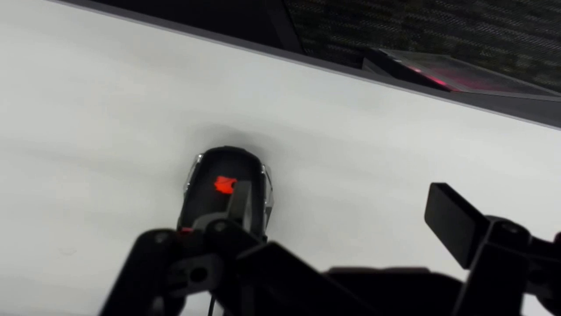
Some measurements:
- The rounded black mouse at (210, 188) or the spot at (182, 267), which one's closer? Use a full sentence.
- Between the spot at (182, 267) and the rounded black mouse at (210, 188), the one closer to the camera is the spot at (182, 267).
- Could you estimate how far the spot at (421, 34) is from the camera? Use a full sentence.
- Seen from the camera, the spot at (421, 34) lies at a depth of 37.7 inches.
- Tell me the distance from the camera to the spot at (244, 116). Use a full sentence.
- Seen from the camera, the spot at (244, 116) lies at a depth of 8.3 inches.
